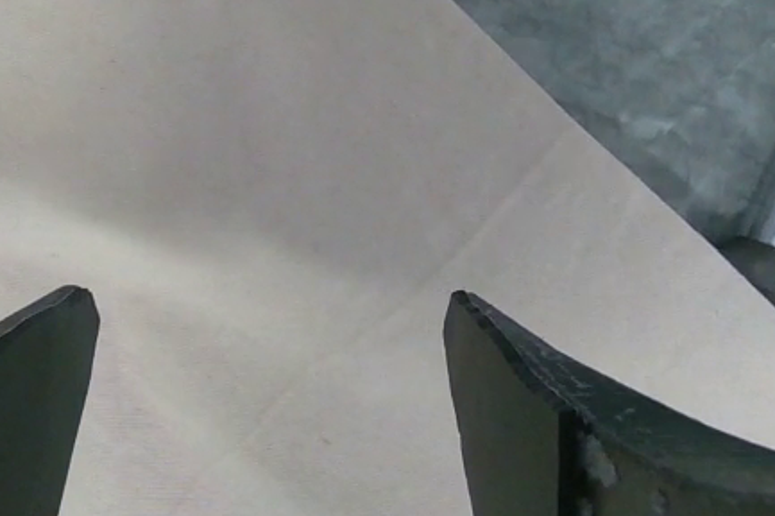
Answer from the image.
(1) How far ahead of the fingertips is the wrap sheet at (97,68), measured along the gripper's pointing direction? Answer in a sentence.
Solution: The approach-axis offset between the TCP and the wrap sheet at (97,68) is 2.9 in.
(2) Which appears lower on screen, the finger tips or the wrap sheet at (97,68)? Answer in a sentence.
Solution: The finger tips are lower in the frame.
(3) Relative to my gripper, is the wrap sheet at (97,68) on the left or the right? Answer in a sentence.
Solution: Aligning the TCP with the wrap sheet at (97,68) requires a shift to the left.
